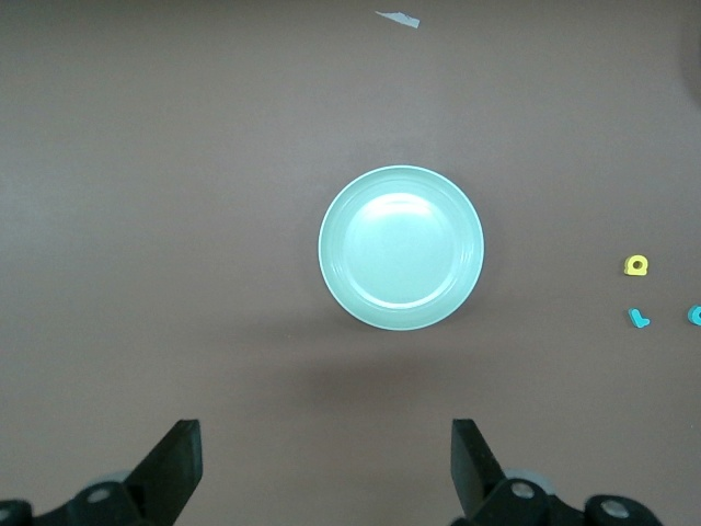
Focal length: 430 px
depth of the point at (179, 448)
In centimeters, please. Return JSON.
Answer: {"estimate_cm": 13.1}
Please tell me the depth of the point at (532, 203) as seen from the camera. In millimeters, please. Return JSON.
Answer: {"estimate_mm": 522}
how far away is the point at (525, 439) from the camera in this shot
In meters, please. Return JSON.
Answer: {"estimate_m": 0.551}
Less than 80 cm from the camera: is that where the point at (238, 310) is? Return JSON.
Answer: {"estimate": true}
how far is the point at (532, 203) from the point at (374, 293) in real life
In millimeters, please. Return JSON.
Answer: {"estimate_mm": 226}
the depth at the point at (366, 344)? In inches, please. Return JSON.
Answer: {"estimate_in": 21.6}
